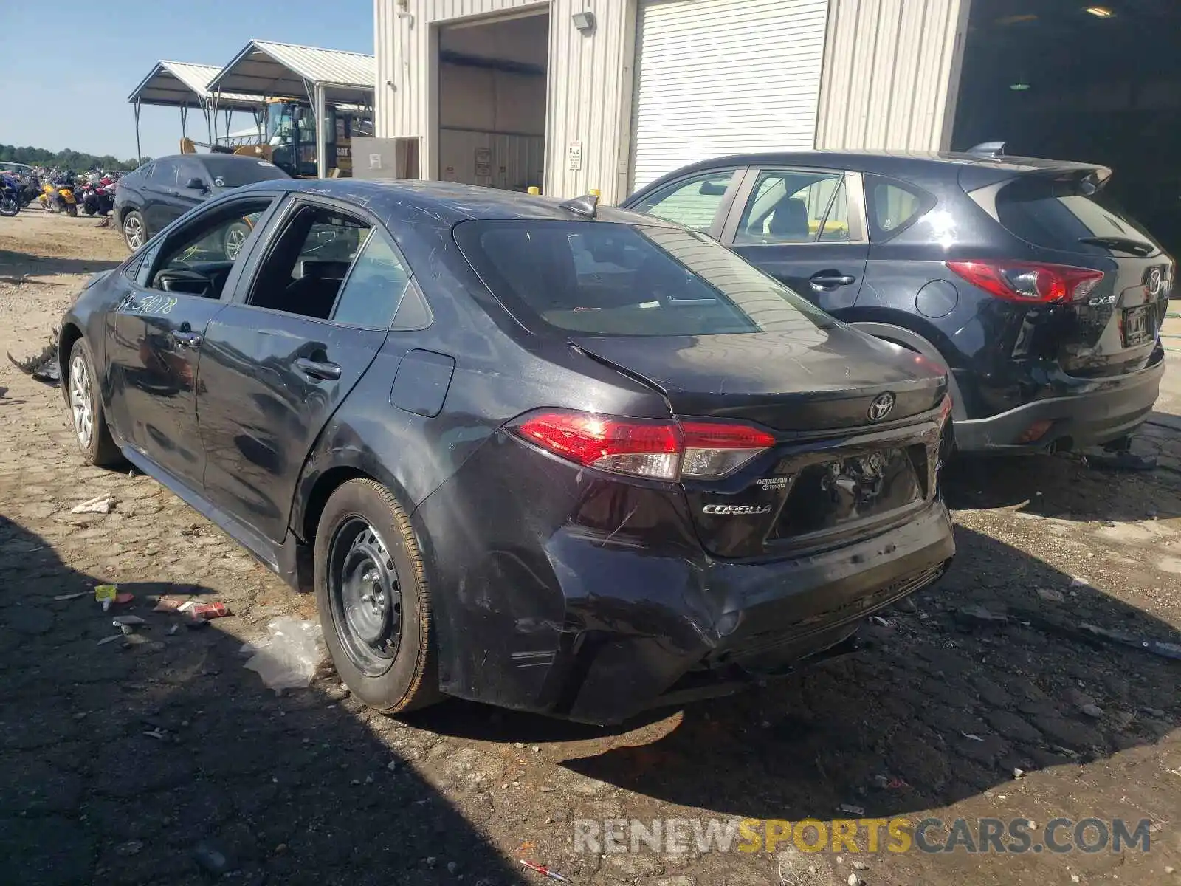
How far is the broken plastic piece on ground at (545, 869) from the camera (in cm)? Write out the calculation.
Opposite edges: (519, 859), (570, 881)
Actual size ≈ 14.3 cm
Apparent size = √((570 - 519)² + (881 - 859)²) = 56 px
Focal length ≈ 920 px
Depth = focal length × actual size / apparent size = 920 × 14.3 / 56 = 234.9 cm
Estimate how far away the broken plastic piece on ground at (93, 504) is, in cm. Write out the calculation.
Opposite edges: (71, 511), (115, 503)
Actual size ≈ 22.8 cm
Apparent size = √((115 - 71)² + (511 - 503)²) = 45 px
Depth = focal length × actual size / apparent size = 920 × 22.8 / 45 = 466.1 cm
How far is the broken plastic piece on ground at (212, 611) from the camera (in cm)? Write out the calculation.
Opposite edges: (188, 614), (228, 609)
Actual size ≈ 15.6 cm
Apparent size = √((228 - 188)² + (614 - 609)²) = 40 px
Depth = focal length × actual size / apparent size = 920 × 15.6 / 40 = 358.8 cm
